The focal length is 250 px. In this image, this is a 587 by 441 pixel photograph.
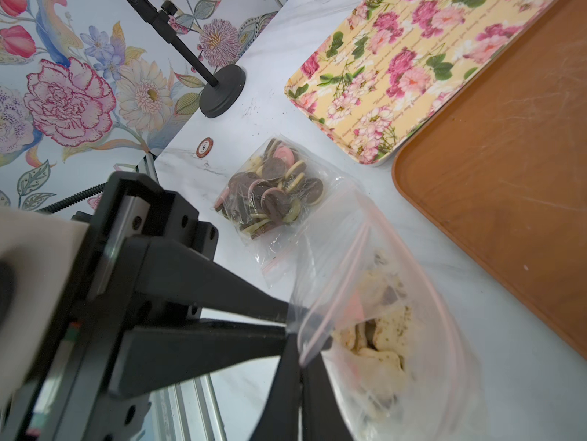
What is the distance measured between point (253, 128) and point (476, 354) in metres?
0.371

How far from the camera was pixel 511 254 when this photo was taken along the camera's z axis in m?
0.170

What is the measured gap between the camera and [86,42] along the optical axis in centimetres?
43.5

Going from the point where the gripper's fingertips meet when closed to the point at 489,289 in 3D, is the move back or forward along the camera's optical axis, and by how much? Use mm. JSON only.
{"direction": "forward", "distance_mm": 75}

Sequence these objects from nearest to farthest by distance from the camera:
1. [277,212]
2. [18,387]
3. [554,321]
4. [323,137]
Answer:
1. [18,387]
2. [554,321]
3. [277,212]
4. [323,137]

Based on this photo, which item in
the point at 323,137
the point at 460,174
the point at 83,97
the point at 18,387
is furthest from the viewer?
the point at 83,97

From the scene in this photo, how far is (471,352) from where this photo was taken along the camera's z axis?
16.6 cm

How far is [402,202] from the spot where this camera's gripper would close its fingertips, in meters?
0.174

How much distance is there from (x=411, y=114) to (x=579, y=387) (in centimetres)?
22.4

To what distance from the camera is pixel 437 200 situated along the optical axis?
209 millimetres

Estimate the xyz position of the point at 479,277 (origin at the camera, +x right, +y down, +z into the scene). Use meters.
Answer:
(0.136, 0.038, 0.177)

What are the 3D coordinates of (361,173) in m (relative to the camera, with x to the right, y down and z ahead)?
(0.074, -0.047, 0.260)

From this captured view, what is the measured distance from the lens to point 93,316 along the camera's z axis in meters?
0.087

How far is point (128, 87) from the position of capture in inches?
19.73

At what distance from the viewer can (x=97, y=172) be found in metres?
0.559

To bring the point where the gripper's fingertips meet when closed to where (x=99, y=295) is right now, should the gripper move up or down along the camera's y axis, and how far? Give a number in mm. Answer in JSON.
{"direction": "up", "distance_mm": 23}

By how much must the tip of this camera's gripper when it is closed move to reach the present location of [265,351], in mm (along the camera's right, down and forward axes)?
(-15, 1, 3)

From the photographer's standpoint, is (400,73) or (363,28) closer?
(400,73)

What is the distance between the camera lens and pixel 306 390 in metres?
0.069

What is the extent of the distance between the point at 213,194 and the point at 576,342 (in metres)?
0.394

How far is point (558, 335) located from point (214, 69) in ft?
2.140

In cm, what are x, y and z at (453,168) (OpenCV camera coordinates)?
(14.0, -4.2, 21.0)

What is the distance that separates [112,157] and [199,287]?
61.4 cm

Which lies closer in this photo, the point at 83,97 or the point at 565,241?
the point at 565,241

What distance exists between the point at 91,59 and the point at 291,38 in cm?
36.6

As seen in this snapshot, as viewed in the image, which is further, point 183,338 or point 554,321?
point 554,321

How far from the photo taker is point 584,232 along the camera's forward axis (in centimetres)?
15.4
